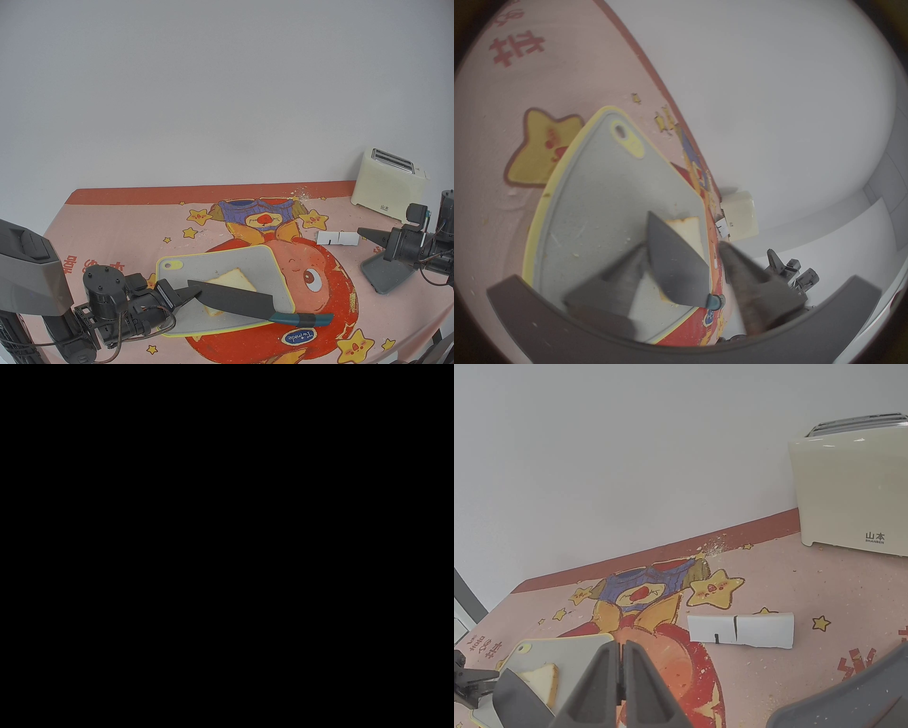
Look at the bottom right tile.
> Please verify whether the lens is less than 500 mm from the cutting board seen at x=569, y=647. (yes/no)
Yes.
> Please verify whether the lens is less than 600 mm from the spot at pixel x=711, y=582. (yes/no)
Yes.
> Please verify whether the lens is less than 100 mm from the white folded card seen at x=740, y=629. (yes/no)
No.
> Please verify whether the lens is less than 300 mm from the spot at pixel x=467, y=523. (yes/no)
No.
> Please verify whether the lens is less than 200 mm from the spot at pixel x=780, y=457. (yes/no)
No.
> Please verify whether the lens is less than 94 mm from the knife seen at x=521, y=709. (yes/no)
No.
